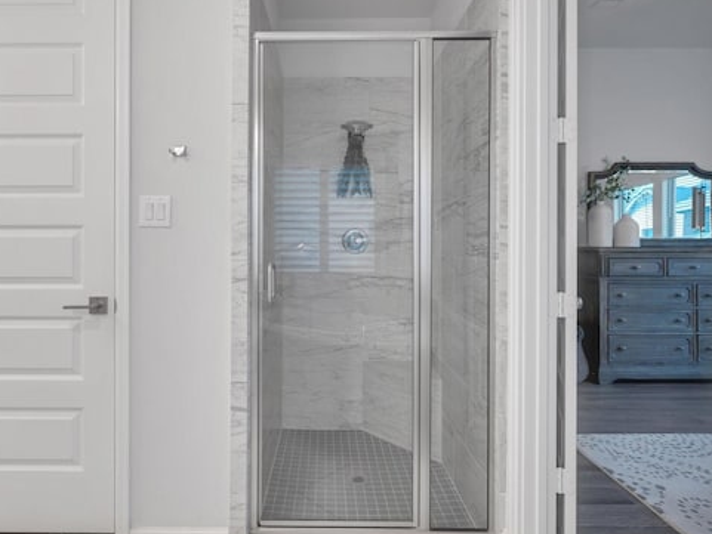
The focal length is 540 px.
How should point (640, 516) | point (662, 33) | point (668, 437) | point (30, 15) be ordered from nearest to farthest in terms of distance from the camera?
point (30, 15) → point (640, 516) → point (668, 437) → point (662, 33)

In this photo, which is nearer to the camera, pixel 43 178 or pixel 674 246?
pixel 43 178

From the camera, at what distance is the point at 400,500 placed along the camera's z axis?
2.20 m

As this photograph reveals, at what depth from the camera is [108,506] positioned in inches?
79.6

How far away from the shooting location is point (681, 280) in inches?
176

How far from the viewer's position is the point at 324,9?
10.8 ft

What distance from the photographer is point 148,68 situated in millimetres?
1967

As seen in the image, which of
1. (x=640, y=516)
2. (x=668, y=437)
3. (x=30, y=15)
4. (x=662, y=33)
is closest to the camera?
(x=30, y=15)

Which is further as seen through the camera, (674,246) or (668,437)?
(674,246)

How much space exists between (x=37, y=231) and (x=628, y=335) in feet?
13.9

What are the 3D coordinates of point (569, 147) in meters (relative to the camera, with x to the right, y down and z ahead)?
(0.74, -0.42, 1.90)

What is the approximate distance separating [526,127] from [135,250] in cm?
150

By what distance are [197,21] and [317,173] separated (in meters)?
0.73

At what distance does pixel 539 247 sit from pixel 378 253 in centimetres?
60

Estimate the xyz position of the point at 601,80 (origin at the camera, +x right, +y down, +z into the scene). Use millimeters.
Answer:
(2105, -1608, 4715)

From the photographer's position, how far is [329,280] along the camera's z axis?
216 centimetres

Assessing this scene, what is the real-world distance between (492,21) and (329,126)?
763 mm

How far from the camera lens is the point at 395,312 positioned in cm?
217

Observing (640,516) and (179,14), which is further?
(640,516)

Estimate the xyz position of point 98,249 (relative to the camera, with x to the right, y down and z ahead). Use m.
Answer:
(-0.98, -0.07, 1.98)

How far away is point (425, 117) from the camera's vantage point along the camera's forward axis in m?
2.11

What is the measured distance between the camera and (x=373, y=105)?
2.11 m

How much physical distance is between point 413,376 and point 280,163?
1.00 meters
